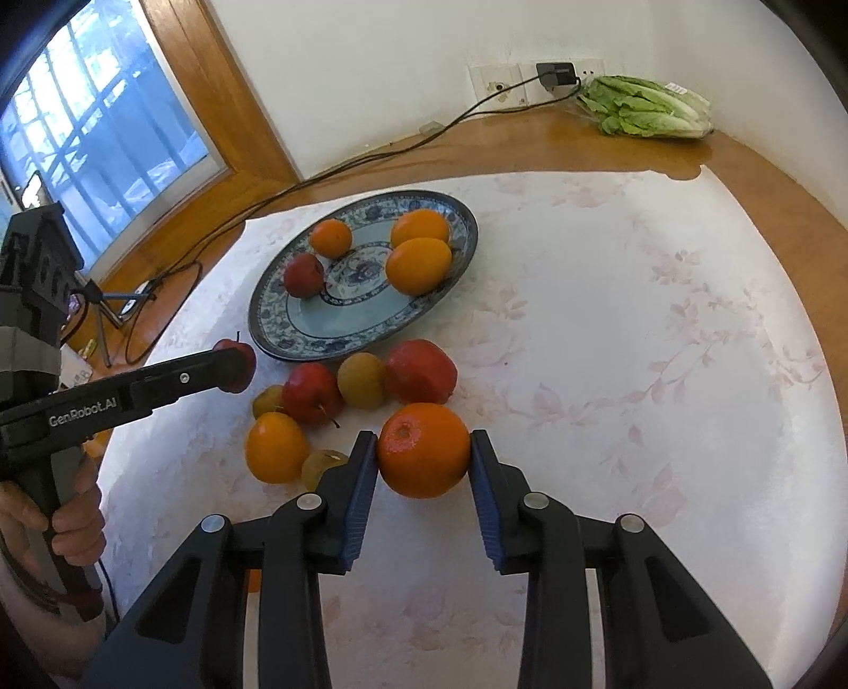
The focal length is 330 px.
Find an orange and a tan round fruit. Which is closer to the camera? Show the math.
Orange: at (425, 443), depth ≈ 10.5 cm
Tan round fruit: at (360, 376), depth ≈ 15.2 cm
Depths: 10.5 < 15.2
Closer: orange
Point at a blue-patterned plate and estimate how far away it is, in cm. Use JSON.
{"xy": [358, 309], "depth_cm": 20.5}
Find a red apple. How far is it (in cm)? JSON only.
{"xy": [313, 400], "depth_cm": 15.1}
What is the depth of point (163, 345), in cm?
28.9
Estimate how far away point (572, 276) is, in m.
0.18
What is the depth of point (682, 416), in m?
0.11
